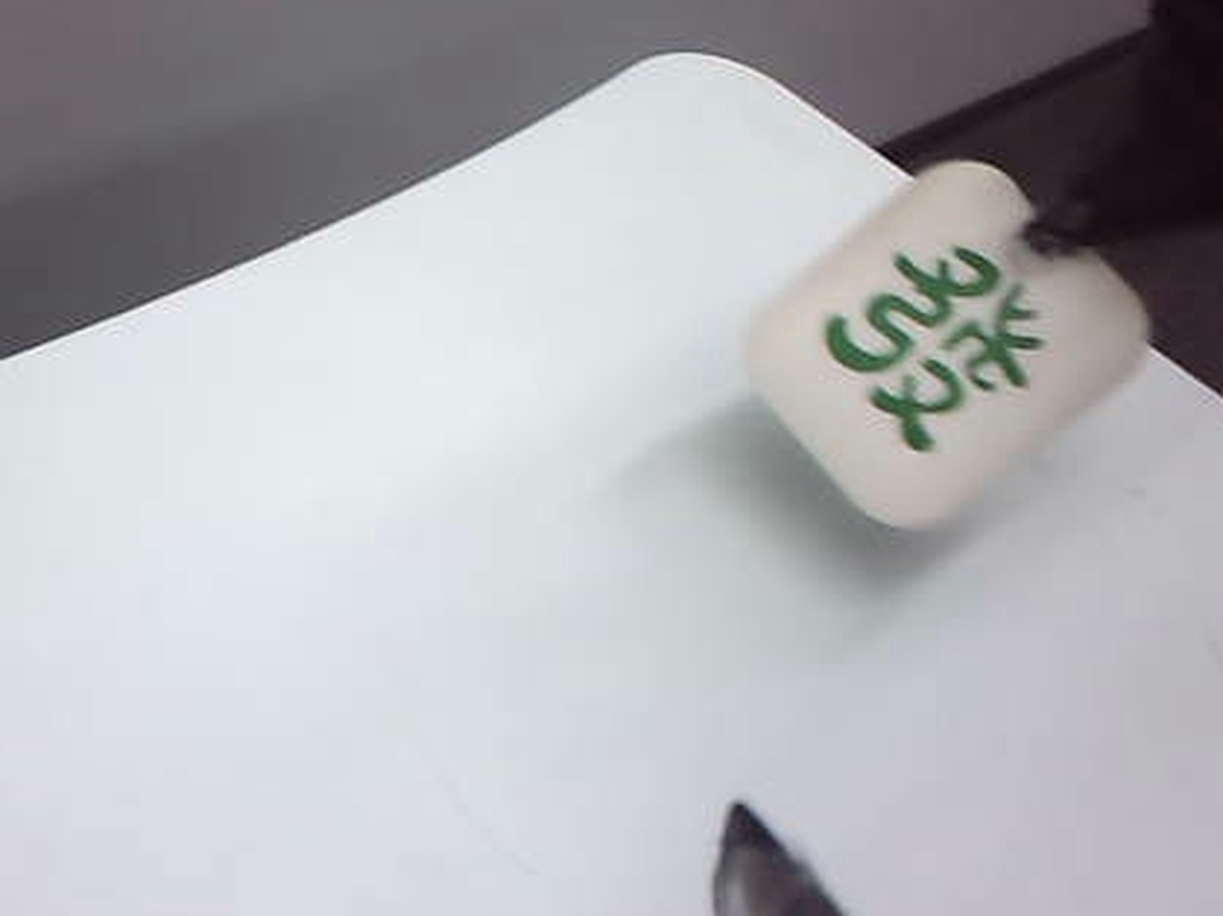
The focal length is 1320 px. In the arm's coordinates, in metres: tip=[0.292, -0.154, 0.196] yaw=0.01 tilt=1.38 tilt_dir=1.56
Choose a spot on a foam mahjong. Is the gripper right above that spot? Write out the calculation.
Foam mahjong: at (946, 343)
Spot straight below the gripper: below the image
Error right in the image ~ 0.170 m
Error up in the image ~ 0.249 m
Image right, in the arm's axes = (cos(yaw), sin(yaw)) = (cos(0.01), sin(0.01)) = (1.000, 0.010)
Image up, in the arm's axes = (-sin(yaw), cos(yaw)) = (-0.010, 1.000)
Move = error right * image right + error up * image up = 0.170 * (1.000, 0.010) + 0.249 * (-0.010, 1.000) = (0.168, 0.251) m
Goal = tip + move = (0.292, -0.154) + (0.168, 0.251) = (0.460, 0.097) m
Distance to move = sqrt(0.168**2 + 0.251**2) = 0.302 m
Lined up (within 0.02 m)? 0.302 >= 0.02, so no
